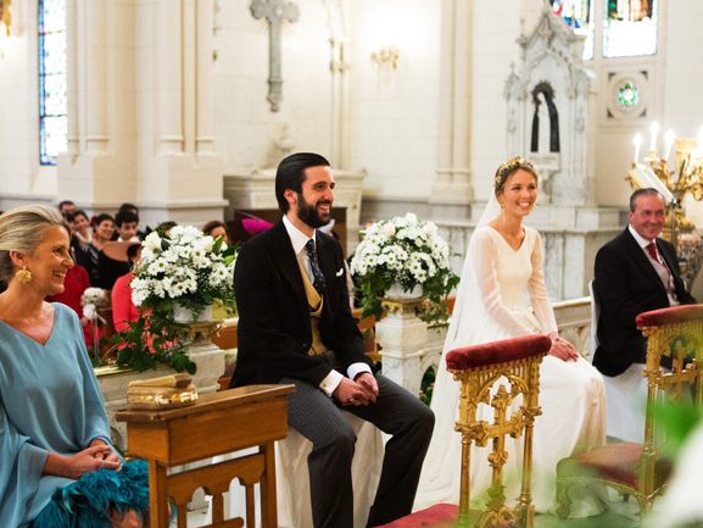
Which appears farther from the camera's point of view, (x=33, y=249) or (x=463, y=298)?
(x=463, y=298)

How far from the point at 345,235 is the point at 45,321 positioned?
1072cm

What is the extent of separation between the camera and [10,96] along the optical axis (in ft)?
51.6

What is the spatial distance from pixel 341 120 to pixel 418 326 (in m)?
9.52

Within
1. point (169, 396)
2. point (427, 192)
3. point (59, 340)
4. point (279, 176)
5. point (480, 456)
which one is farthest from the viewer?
point (427, 192)

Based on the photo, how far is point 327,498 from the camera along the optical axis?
146 inches

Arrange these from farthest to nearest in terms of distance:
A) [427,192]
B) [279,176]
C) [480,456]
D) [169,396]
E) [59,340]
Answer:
[427,192], [480,456], [279,176], [59,340], [169,396]

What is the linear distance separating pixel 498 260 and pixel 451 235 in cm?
794

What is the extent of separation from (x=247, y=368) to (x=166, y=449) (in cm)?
116

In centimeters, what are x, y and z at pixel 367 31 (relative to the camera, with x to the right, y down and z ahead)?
(22, -326, 1470)

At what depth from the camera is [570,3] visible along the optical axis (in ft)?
42.6

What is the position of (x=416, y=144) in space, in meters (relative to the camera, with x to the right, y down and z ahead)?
(0.88, -1.63, 14.34)

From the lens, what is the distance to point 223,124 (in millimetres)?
13651

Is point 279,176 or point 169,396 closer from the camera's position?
point 169,396

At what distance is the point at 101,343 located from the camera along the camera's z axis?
5.83 m

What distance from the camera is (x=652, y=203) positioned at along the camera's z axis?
5425 millimetres

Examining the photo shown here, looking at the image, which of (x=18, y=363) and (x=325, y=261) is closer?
(x=18, y=363)

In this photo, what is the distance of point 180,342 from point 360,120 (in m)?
10.5

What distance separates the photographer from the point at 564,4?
1304cm

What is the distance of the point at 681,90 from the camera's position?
38.0ft

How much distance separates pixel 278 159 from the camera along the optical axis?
1422cm

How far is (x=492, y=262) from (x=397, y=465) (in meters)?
1.33

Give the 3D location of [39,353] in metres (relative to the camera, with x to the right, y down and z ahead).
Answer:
(-0.97, 0.28, 3.26)
